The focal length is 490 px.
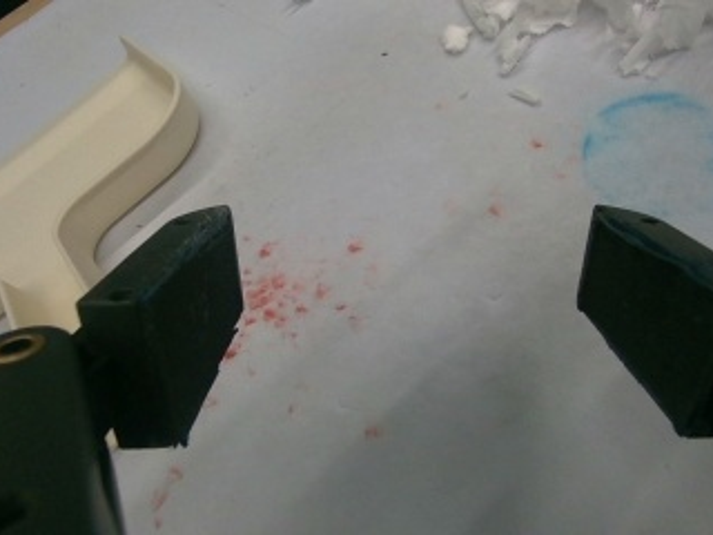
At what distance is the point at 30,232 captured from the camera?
21.3 cm

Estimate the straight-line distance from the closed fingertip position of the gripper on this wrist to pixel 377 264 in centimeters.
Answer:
4.5

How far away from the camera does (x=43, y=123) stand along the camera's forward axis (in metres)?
0.263

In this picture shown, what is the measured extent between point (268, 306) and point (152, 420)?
0.079 metres

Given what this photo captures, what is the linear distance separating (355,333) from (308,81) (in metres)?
0.124

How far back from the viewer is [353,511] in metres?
0.117

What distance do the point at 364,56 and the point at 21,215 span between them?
0.167 meters

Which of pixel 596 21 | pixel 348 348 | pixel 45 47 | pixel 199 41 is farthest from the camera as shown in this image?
pixel 45 47

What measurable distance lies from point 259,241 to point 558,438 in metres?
0.113

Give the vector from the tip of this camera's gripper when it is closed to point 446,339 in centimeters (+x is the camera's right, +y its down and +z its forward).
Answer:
(1.4, 2.4, 2.5)

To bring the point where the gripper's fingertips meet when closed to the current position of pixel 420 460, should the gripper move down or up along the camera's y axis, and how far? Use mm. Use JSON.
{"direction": "down", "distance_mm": 52}

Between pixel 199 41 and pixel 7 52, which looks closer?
pixel 199 41

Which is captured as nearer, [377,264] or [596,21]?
[377,264]

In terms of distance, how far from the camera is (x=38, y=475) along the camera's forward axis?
5.1 cm

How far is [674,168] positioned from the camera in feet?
0.447

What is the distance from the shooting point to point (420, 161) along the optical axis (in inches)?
6.61

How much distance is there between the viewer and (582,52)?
17.0cm

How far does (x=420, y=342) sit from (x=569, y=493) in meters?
0.051

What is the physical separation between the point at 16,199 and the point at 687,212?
0.879ft

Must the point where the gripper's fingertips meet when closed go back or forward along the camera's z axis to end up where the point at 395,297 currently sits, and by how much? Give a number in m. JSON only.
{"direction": "forward", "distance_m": 0.037}

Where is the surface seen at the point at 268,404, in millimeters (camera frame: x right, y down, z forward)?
(-25, 39, 139)

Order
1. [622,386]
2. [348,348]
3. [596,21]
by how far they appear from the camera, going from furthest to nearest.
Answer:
1. [596,21]
2. [348,348]
3. [622,386]

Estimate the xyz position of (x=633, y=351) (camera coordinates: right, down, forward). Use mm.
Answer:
(51, 15, 85)

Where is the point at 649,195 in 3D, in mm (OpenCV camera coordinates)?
(85, -21, 135)

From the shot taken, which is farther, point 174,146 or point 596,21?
point 174,146

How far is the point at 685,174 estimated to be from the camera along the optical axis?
0.134 metres

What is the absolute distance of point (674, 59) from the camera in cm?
15.6
